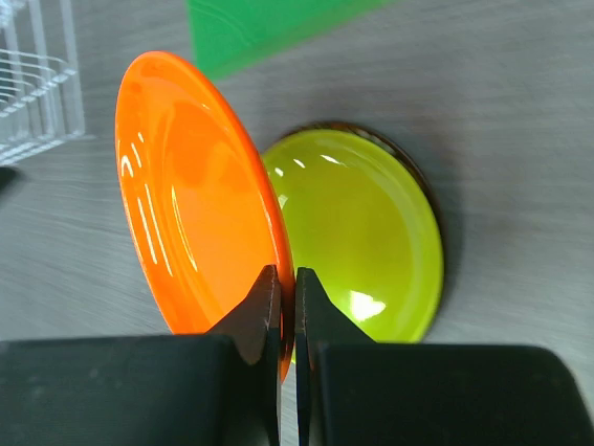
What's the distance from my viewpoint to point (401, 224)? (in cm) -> around 22 centimeters
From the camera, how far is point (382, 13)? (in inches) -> around 9 inches
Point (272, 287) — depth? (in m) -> around 0.12 meters
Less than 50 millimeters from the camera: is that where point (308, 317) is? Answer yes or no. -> no
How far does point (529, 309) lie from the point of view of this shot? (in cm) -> around 20 centimeters
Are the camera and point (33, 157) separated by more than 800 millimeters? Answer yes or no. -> no
